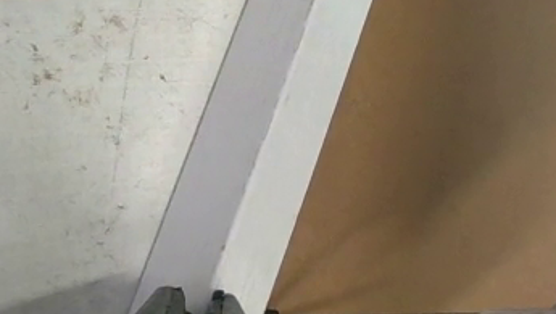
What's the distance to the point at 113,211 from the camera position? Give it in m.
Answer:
Around 0.159 m.
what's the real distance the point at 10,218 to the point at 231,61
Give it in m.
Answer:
Roughly 0.067 m in a straight line.
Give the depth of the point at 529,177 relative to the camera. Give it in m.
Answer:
Looks like 0.262 m.
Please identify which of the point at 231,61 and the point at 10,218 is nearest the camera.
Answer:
I'd say the point at 10,218.
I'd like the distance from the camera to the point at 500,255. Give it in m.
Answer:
Its depth is about 0.249 m.
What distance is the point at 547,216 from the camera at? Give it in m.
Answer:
About 0.273 m from the camera.
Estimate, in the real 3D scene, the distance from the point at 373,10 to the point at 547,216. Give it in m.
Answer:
It's about 0.124 m.
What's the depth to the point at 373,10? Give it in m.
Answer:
0.198 m, roughly.
